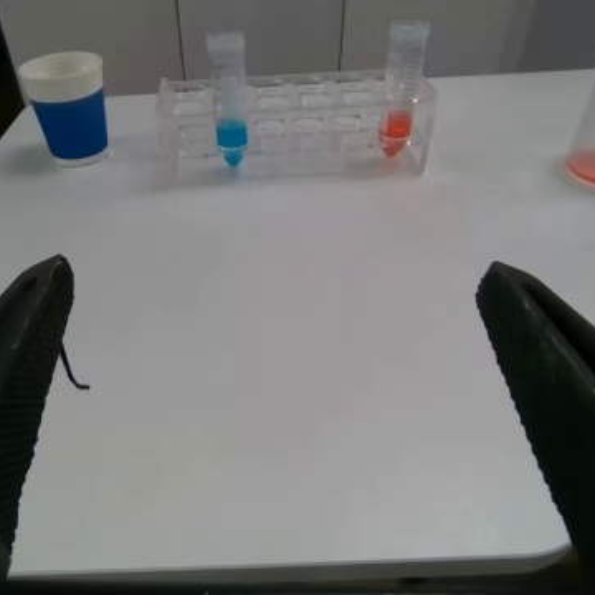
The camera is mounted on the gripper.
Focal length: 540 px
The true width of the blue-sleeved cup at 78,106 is 6.5cm.
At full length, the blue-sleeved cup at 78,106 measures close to 10.6cm.
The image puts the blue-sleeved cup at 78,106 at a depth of 49.5cm.
